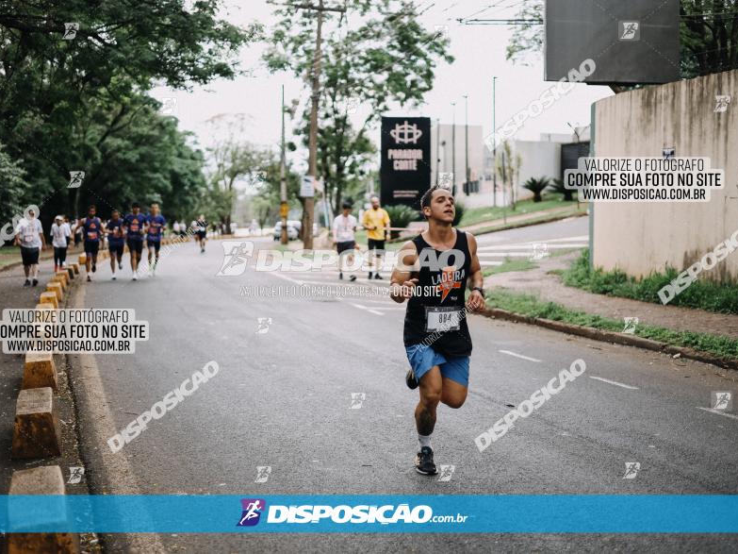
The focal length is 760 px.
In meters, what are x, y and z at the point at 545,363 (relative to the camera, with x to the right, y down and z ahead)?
(2.16, 1.07, 9.40)

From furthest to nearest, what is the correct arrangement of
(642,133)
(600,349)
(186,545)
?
(642,133)
(600,349)
(186,545)

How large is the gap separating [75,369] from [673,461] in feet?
22.3

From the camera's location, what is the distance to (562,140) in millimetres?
64517

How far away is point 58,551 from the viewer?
12.4ft

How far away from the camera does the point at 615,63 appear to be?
15517mm

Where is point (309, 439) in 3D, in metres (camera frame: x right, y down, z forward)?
(-0.48, 1.32, 6.19)

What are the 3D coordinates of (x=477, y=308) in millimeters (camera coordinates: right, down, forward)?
(762, 219, 5374)

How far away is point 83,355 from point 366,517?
6.72 m

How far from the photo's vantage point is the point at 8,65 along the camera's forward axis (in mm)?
23281

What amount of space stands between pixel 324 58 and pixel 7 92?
664 inches

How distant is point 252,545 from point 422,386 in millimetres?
1687

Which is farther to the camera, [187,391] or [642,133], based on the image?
[642,133]

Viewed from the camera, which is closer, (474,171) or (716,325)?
(716,325)

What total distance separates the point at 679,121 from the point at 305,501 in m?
11.4

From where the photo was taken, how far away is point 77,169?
4084cm

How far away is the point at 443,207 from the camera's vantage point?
5322 millimetres

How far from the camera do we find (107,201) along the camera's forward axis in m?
49.3

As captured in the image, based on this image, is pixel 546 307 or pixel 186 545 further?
pixel 546 307

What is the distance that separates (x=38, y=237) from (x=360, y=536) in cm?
1599

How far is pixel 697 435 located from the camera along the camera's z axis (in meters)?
6.27

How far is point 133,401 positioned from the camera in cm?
752

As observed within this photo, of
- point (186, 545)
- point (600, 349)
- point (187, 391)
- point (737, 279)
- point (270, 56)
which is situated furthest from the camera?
point (270, 56)
